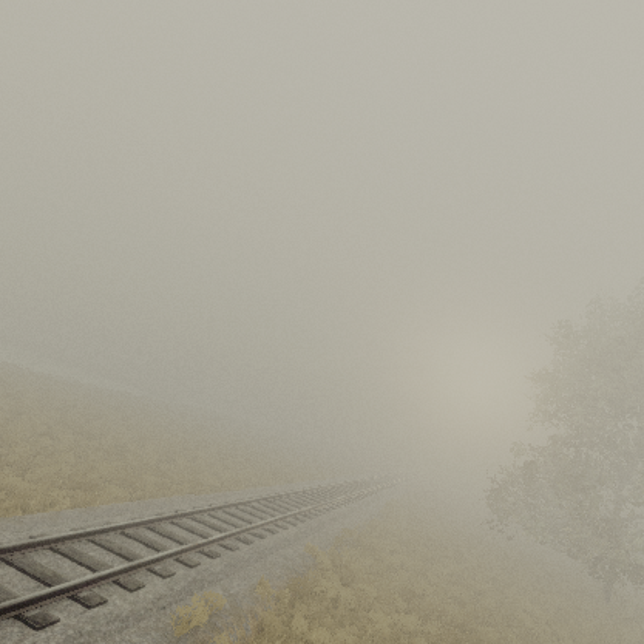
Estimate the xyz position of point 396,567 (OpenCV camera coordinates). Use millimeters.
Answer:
(2784, 9170, 18489)

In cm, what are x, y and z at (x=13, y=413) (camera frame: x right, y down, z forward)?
(-1372, 410, 2259)

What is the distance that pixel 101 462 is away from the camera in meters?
18.7

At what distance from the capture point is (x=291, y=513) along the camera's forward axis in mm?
18944

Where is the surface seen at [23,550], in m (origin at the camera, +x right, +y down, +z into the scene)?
(-5.37, 4.15, 9.21)

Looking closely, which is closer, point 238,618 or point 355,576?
point 238,618

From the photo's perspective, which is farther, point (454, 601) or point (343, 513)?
point (343, 513)

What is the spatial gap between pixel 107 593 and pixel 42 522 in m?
3.57

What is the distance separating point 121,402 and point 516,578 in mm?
31439

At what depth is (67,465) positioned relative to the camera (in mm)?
17579

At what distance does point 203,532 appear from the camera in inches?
543

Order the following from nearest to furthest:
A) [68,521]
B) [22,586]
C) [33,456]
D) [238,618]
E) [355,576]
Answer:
1. [22,586]
2. [238,618]
3. [68,521]
4. [355,576]
5. [33,456]

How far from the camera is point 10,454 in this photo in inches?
650

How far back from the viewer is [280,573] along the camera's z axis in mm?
13307

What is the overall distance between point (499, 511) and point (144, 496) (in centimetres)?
2074

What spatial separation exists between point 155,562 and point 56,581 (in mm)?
2348

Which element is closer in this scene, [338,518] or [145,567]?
[145,567]

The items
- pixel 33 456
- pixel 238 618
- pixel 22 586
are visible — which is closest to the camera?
pixel 22 586

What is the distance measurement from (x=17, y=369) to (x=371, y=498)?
2879cm

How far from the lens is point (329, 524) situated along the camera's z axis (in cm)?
2122

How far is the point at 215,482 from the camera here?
21.9m

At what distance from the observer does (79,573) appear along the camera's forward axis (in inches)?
363
